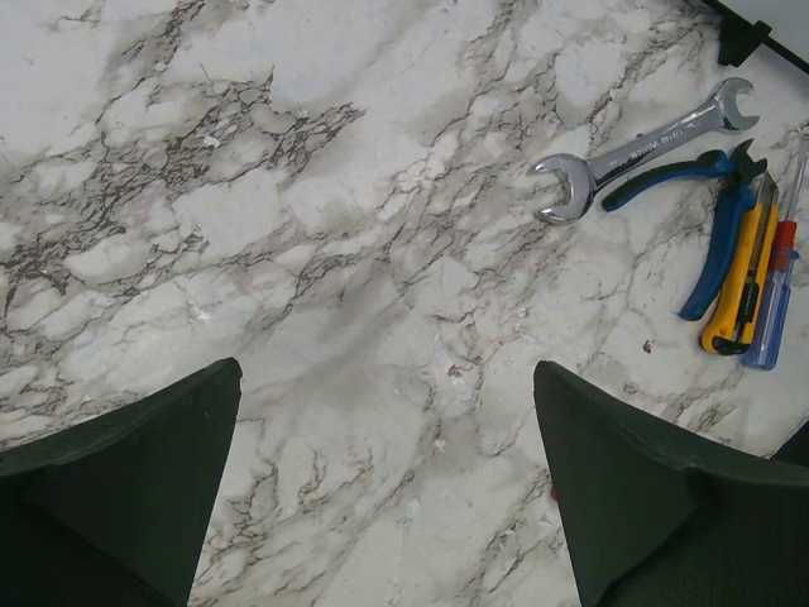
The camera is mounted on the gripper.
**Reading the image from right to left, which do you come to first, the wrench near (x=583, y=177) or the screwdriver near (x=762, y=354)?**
The screwdriver.

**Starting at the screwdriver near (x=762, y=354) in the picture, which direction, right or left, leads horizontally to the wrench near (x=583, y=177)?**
Left.

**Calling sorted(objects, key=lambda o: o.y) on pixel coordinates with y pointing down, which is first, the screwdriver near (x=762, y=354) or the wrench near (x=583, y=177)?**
The wrench.

